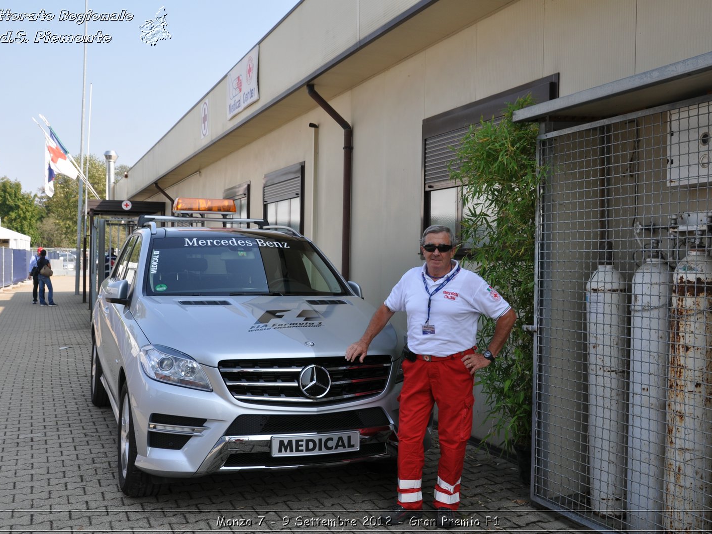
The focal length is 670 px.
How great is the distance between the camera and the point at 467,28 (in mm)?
6453

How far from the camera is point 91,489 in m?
4.66

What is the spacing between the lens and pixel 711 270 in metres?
3.54

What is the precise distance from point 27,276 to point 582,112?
4316 cm

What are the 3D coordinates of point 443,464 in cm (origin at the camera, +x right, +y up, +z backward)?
(55, -123, -415)

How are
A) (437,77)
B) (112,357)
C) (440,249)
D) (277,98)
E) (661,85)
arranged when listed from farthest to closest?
(277,98), (437,77), (112,357), (440,249), (661,85)

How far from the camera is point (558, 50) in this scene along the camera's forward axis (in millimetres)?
5259

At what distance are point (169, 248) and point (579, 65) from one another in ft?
11.6

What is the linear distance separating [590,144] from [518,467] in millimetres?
2401

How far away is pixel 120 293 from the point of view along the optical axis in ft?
16.5

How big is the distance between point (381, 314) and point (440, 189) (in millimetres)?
2775

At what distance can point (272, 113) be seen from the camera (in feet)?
35.6

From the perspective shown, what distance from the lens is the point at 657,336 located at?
3753 millimetres

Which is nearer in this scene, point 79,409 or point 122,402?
point 122,402

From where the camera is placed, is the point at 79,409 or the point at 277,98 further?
the point at 277,98

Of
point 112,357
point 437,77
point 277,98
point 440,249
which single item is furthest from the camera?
point 277,98

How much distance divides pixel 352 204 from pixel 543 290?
15.9 ft

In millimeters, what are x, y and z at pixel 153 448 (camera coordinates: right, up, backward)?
(-1211, -1086, -3999)

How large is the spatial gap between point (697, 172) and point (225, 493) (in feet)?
11.9

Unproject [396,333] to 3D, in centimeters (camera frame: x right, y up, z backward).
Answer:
(30, -49, -492)

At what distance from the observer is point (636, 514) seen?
385 cm

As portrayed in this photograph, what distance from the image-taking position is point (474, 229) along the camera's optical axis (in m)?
4.86

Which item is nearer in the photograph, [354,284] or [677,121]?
[677,121]
